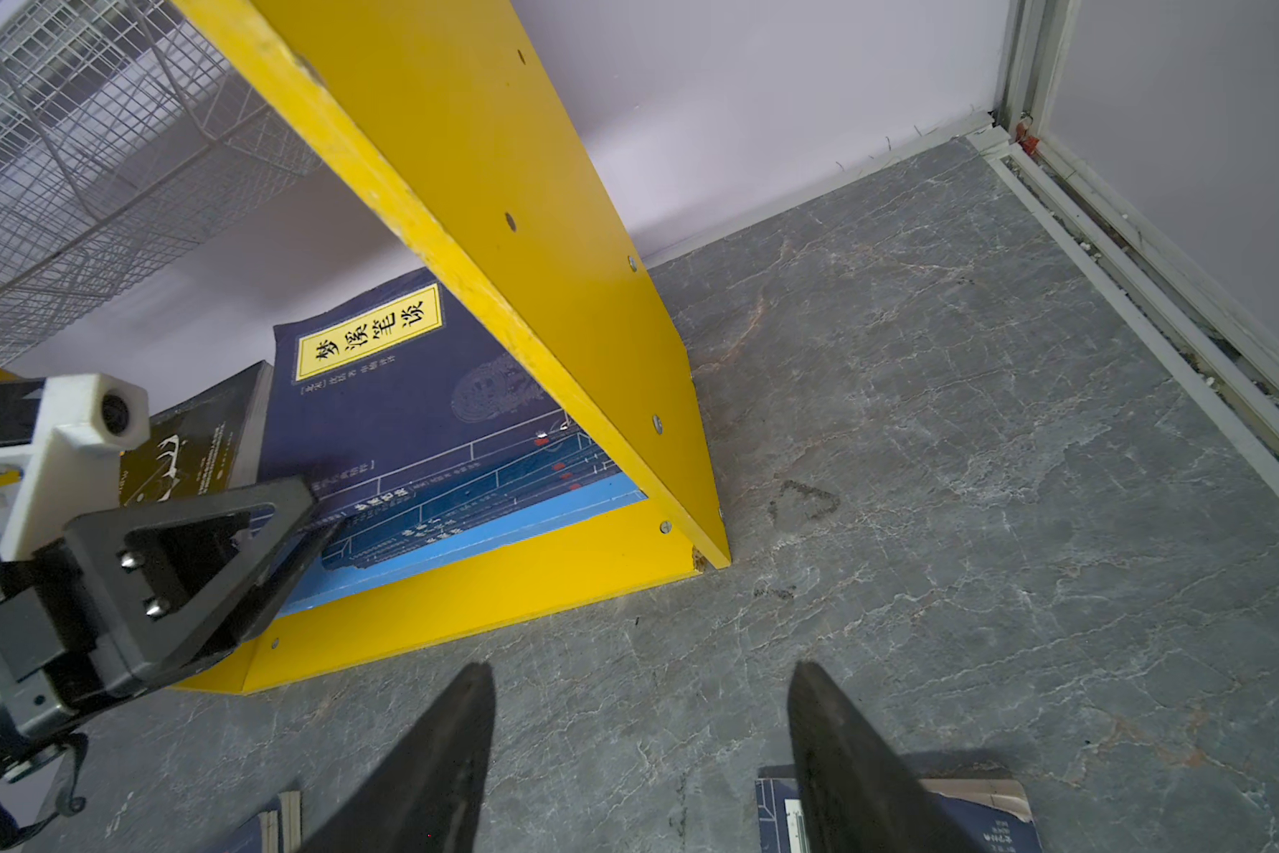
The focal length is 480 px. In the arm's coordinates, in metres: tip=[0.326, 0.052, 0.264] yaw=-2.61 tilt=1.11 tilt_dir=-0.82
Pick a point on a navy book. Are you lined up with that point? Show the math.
Navy book: pixel (404, 404)
Going straight down, the gripper lands at: (809, 741)
Gap right in the picture ≈ -0.154 m
Gap up in the picture ≈ 0.140 m
Picture right, in the arm's axes = (cos(yaw), sin(yaw)) = (cos(-2.61), sin(-2.61)) = (-0.862, -0.507)
Picture up, in the arm's axes = (-sin(yaw), cos(yaw)) = (0.507, -0.862)
Move = gap right * picture right + gap up * picture up = -0.154 * (-0.862, -0.507) + 0.140 * (0.507, -0.862) = (0.204, -0.043) m
Target = tip + move = (0.326, 0.052) + (0.204, -0.043) = (0.530, 0.009) m
Length of the move = sqrt(0.204^2 + (-0.043)^2) = 0.208 m
Lined up (within 0.02 m)? 0.208 >= 0.02, so no
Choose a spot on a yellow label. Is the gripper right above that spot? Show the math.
Yellow label: pixel (409, 315)
Going straight down, the gripper lands at: (809, 741)
Gap right in the picture ≈ -0.160 m
Gap up in the picture ≈ 0.196 m
Picture right, in the arm's axes = (cos(yaw), sin(yaw)) = (cos(-2.61), sin(-2.61)) = (-0.862, -0.507)
Picture up, in the arm's axes = (-sin(yaw), cos(yaw)) = (0.507, -0.862)
Move = gap right * picture right + gap up * picture up = -0.160 * (-0.862, -0.507) + 0.196 * (0.507, -0.862) = (0.237, -0.088) m
Target = tip + move = (0.326, 0.052) + (0.237, -0.088) = (0.563, -0.036) m
Length of the move = sqrt(0.237^2 + (-0.088)^2) = 0.253 m
Lined up (within 0.02 m)? 0.253 >= 0.02, so no
